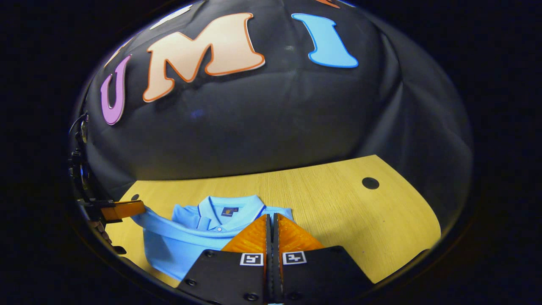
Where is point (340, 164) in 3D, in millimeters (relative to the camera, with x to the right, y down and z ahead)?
(230, 31, 409)

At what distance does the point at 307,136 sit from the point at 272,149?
0.111 m

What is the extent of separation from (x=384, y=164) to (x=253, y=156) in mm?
460

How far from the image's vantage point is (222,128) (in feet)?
1.083

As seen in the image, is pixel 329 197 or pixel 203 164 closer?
pixel 329 197

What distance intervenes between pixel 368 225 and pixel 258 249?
0.847ft

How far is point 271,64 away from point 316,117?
202mm

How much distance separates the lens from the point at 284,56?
252mm

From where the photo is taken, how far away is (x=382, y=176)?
1.019 ft

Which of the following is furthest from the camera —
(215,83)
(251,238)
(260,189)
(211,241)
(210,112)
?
(260,189)

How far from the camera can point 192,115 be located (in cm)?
29.6

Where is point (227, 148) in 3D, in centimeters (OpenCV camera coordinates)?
(-12.2, -2.2, 36.2)

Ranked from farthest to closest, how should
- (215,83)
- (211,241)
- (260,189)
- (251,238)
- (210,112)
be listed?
(260,189) > (210,112) > (215,83) > (211,241) > (251,238)

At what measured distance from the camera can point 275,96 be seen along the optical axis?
0.999 ft

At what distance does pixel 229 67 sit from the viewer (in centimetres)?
24.9

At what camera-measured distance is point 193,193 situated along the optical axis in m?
0.350

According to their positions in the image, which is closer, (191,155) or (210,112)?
(210,112)

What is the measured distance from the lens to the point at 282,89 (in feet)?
0.973

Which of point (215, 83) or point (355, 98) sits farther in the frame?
point (355, 98)

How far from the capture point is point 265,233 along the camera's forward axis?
0.097 m

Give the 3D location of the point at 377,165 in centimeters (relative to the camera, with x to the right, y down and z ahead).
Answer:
(36.6, 3.9, 36.0)

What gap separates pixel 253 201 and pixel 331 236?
195 millimetres

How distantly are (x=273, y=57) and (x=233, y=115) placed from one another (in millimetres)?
203
